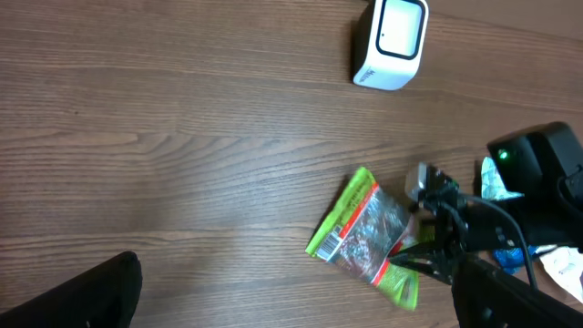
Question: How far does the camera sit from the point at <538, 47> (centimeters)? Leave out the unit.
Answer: 62.7

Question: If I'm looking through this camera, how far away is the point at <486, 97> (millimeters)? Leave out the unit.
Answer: 561

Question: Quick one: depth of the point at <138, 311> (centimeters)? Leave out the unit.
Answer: 34.6

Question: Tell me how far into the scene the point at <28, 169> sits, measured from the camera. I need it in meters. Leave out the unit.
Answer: 0.338

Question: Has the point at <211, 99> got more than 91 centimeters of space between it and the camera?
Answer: No.

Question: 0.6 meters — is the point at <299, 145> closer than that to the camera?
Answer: Yes.

